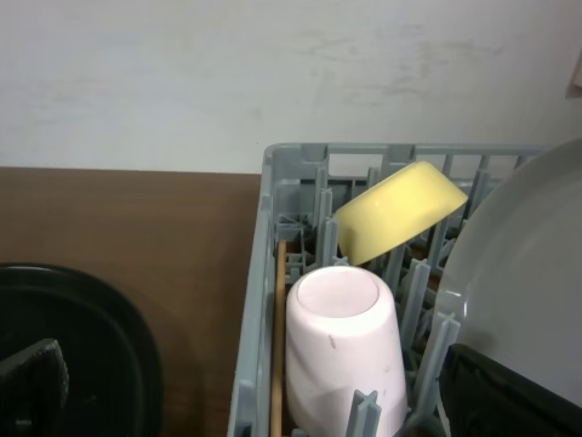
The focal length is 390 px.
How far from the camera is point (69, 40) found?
539 millimetres

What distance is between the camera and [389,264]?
1.062 feet

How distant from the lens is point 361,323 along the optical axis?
20.3 cm

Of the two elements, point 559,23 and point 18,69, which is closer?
point 559,23

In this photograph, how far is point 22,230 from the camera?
462 mm

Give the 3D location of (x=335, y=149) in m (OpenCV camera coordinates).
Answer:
(0.049, -0.077, 0.452)

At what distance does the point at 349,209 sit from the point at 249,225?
189 millimetres

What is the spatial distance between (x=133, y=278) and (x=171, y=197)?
0.620 feet

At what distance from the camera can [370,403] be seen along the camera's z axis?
0.176 metres

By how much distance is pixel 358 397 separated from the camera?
180mm

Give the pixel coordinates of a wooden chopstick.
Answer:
[280, 328]

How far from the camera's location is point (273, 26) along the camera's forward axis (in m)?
0.527

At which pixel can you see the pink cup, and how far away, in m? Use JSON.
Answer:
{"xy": [342, 339], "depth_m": 0.203}

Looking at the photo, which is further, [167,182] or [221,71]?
[167,182]

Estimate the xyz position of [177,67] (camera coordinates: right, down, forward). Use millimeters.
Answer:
(-165, -219, 556)

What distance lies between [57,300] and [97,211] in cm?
18.7

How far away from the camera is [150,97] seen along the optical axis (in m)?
0.577

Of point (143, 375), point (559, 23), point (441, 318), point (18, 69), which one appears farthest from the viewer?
point (18, 69)

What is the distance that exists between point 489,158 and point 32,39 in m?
0.634
